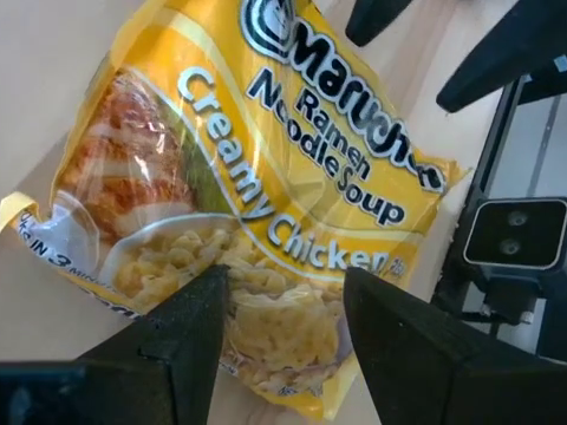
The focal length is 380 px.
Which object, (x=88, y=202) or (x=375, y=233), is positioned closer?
(x=88, y=202)

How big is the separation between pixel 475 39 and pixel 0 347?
0.274 meters

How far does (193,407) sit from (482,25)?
269 mm

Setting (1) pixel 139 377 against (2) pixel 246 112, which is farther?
(2) pixel 246 112

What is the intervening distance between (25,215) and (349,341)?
104mm

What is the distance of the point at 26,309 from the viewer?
9.5 centimetres

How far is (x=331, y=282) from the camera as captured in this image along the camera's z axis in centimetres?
11.9

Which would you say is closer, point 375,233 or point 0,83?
point 0,83

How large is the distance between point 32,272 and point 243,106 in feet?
0.234

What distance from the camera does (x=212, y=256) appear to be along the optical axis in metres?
0.100

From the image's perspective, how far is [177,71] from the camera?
3.57 inches

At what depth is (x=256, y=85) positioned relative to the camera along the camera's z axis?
100mm

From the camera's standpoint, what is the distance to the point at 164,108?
0.090 metres

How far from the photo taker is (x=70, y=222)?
8.9cm

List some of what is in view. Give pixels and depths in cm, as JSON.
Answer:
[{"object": "yellow Maruchan Creamy Chicken packet", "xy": [259, 177], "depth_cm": 10.1}]

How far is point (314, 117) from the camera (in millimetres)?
116

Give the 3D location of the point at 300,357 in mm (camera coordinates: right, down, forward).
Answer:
(5, 45, 118)

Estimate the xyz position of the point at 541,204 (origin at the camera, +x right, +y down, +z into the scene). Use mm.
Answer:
(132, -4, 208)
